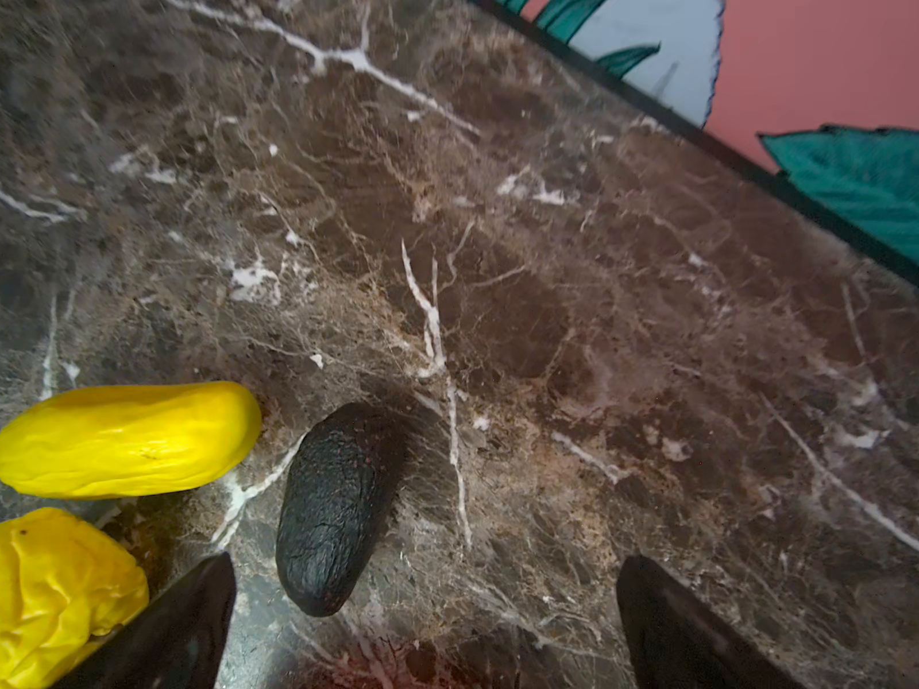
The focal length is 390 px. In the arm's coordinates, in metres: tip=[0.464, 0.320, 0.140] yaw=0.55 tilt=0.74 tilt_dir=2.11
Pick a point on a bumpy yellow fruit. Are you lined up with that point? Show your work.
Bumpy yellow fruit: pixel (115, 441)
Spot straight below the gripper: (420, 514)
Gap right in the picture: about -0.133 m
Gap up in the picture: about 0.031 m
Picture right, in the arm's axes = (cos(yaw), sin(yaw)) = (cos(0.55), sin(0.55)) = (0.853, 0.523)
Picture up, in the arm's axes = (-sin(yaw), cos(yaw)) = (-0.523, 0.853)
Move = gap right * picture right + gap up * picture up = -0.133 * (0.853, 0.523) + 0.031 * (-0.523, 0.853) = (-0.130, -0.043) m
Goal = tip + move = (0.464, 0.320) + (-0.130, -0.043) = (0.334, 0.277) m
Length of the move = sqrt((-0.130)^2 + (-0.043)^2) = 0.137 m
Lined up (within 0.02 m)? 0.137 >= 0.02, so no
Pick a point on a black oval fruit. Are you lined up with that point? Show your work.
Black oval fruit: pixel (348, 463)
Spot straight below the gripper: (420, 514)
Gap right in the picture: about -0.033 m
Gap up in the picture: about 0.025 m
Picture right, in the arm's axes = (cos(yaw), sin(yaw)) = (cos(0.55), sin(0.55)) = (0.853, 0.523)
Picture up, in the arm's axes = (-sin(yaw), cos(yaw)) = (-0.523, 0.853)
Move = gap right * picture right + gap up * picture up = -0.033 * (0.853, 0.523) + 0.025 * (-0.523, 0.853) = (-0.041, 0.004) m
Goal = tip + move = (0.464, 0.320) + (-0.041, 0.004) = (0.423, 0.324) m
Length of the move = sqrt((-0.041)^2 + 0.004^2) = 0.041 m
Lined up (within 0.02 m)? 0.041 >= 0.02, so no
